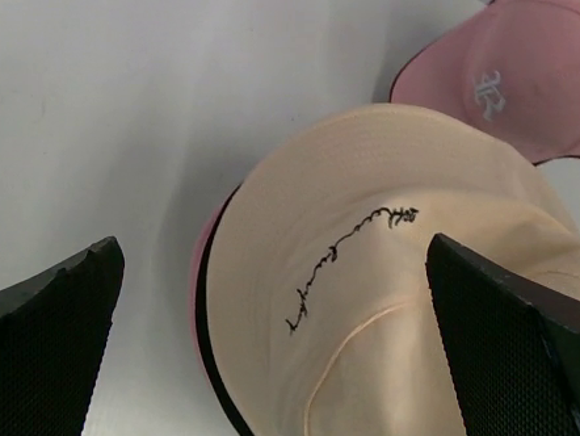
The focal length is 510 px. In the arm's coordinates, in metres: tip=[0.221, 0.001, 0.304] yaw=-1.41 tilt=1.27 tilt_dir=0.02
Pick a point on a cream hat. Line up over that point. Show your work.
Cream hat: pixel (322, 326)
Spot straight below the gripper: (123, 327)
Offset right in the picture ≈ 0.053 m
Offset up in the picture ≈ -0.017 m
Picture right, in the arm's axes = (cos(yaw), sin(yaw)) = (cos(-1.41), sin(-1.41)) = (0.160, -0.987)
Picture up, in the arm's axes = (-sin(yaw), cos(yaw)) = (0.987, 0.160)
Move = offset right × picture right + offset up × picture up = 0.053 × (0.160, -0.987) + (-0.017) × (0.987, 0.160) = (-0.008, -0.055) m
Goal = tip + move = (0.221, 0.001) + (-0.008, -0.055) = (0.213, -0.054) m
Distance to move = √((-0.008)² + (-0.055)²) = 0.056 m
Lined up before the move (within 0.02 m)? 0.056 ≥ 0.02, so no
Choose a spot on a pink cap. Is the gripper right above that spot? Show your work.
Pink cap: pixel (564, 67)
Spot straight below the gripper: (123, 327)
Offset right in the picture ≈ 0.295 m
Offset up in the picture ≈ 0.192 m
Picture right, in the arm's axes = (cos(yaw), sin(yaw)) = (cos(-1.41), sin(-1.41)) = (0.160, -0.987)
Picture up, in the arm's axes = (-sin(yaw), cos(yaw)) = (0.987, 0.160)
Move = offset right × picture right + offset up × picture up = 0.295 × (0.160, -0.987) + 0.192 × (0.987, 0.160) = (0.237, -0.260) m
Goal = tip + move = (0.221, 0.001) + (0.237, -0.260) = (0.458, -0.259) m
Distance to move = √(0.237² + (-0.260)²) = 0.352 m
Lined up (within 0.02 m)? 0.352 ≥ 0.02, so no
